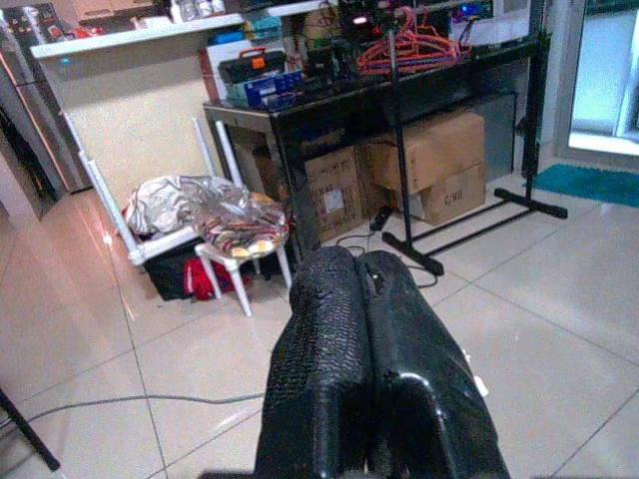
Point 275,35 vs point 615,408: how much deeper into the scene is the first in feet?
2.3ft
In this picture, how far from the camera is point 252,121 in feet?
4.4ft
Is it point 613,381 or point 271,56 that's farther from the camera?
point 271,56
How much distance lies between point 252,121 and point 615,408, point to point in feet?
4.1ft
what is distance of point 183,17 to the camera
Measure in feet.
5.1ft
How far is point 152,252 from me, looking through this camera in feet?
5.0ft
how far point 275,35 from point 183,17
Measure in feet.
1.2ft
